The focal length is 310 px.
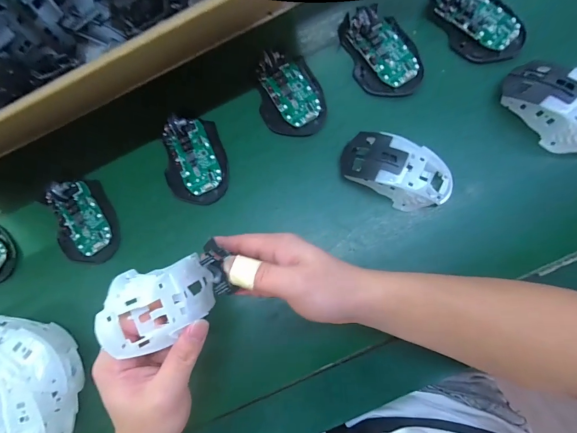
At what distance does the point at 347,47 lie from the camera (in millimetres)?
380

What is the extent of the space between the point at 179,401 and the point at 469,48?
0.459 metres

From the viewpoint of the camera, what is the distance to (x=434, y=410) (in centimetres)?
33.2

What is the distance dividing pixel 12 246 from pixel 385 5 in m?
0.535

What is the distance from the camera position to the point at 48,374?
28.4cm

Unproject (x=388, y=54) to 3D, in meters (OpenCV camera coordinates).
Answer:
(0.114, -0.186, 0.368)

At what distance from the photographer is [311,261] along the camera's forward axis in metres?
0.243

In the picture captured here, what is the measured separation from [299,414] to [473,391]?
216 millimetres

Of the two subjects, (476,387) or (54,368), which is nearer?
(54,368)

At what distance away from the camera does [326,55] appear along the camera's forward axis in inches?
15.18

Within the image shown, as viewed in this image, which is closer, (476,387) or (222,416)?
(222,416)

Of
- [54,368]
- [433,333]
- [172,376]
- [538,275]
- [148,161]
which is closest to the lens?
[172,376]

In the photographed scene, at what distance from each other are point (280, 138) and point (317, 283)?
19.9cm

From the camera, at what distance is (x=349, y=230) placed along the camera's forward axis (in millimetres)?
340

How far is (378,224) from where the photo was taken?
339mm

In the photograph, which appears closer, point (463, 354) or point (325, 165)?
point (463, 354)

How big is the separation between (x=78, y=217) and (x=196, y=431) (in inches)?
10.81

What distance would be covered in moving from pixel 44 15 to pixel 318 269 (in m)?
0.402

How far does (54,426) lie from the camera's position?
28.2 cm

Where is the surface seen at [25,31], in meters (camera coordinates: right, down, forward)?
(-0.296, -0.207, 0.343)

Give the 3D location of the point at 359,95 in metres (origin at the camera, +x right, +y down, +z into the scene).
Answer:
(0.082, -0.142, 0.372)

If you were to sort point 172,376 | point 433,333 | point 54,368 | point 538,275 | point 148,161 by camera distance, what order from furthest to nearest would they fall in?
1. point 148,161
2. point 538,275
3. point 54,368
4. point 433,333
5. point 172,376

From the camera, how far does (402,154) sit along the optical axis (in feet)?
1.036
